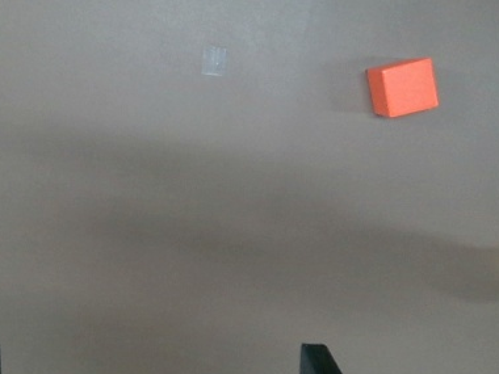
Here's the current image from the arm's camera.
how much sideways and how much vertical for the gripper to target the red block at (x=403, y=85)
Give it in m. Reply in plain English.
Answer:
0.225 meters to the right and 0.108 meters up, roughly.
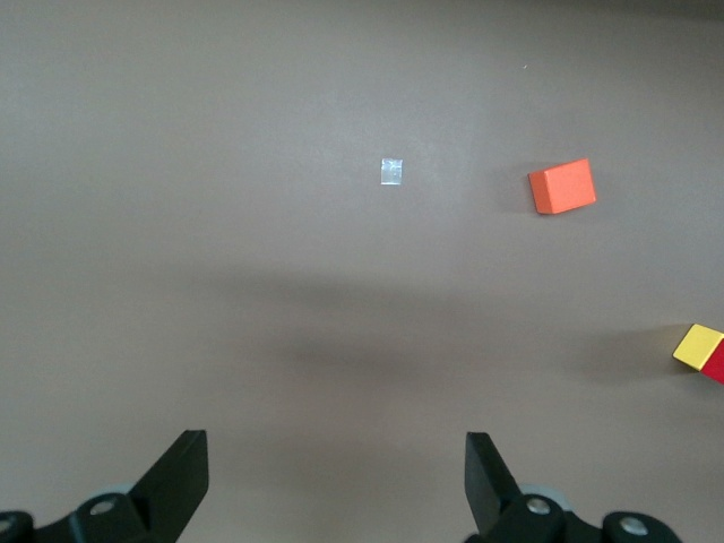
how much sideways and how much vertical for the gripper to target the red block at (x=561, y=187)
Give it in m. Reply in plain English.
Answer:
0.224 meters to the right and 0.132 meters up, roughly.
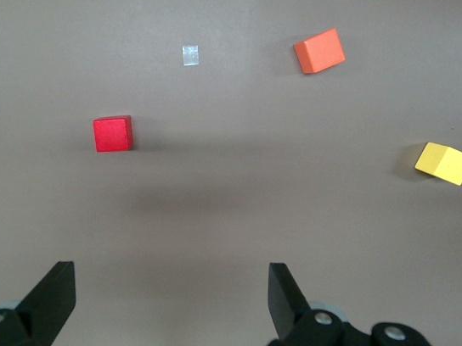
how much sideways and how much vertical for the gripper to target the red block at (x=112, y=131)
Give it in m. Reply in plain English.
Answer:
0.112 meters to the left and 0.055 meters up, roughly.
